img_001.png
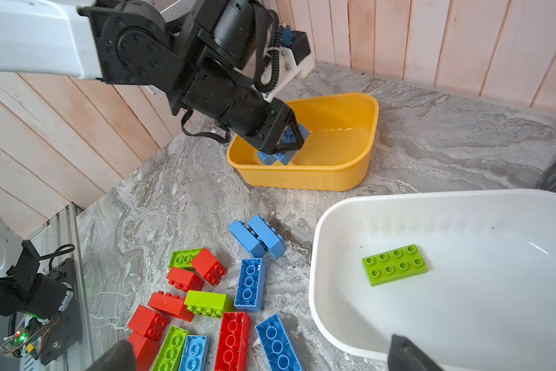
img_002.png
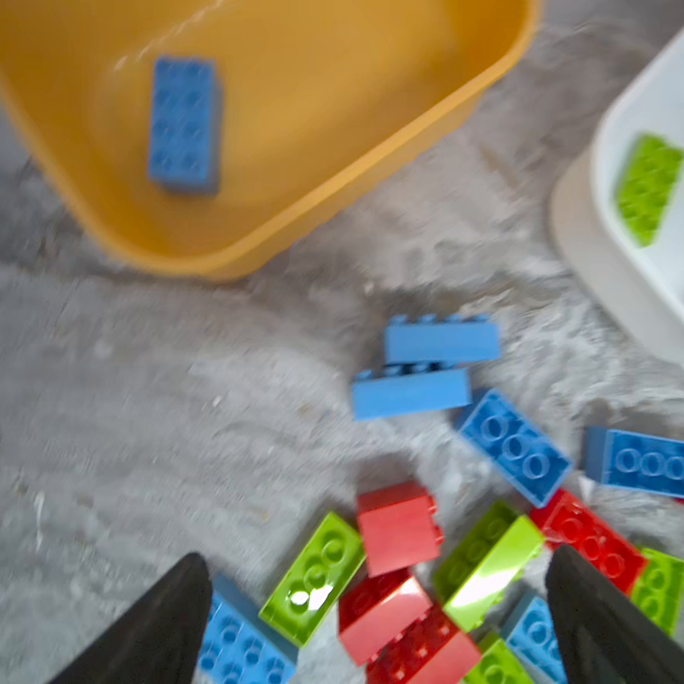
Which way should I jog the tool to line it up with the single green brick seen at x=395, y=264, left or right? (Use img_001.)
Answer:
right
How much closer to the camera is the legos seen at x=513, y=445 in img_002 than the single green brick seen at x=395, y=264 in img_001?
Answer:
8.0 cm
